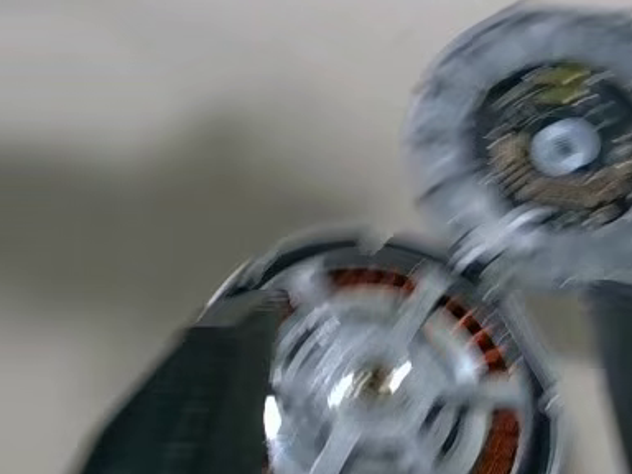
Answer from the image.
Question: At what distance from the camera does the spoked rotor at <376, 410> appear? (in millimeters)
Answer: That's 158mm.

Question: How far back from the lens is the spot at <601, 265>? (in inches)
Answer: It's about 7in away.

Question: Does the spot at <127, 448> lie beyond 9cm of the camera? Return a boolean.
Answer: False

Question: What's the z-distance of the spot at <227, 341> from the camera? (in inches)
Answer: 3in.

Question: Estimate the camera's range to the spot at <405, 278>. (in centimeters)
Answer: Approximately 18cm.

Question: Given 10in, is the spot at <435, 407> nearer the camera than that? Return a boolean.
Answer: True

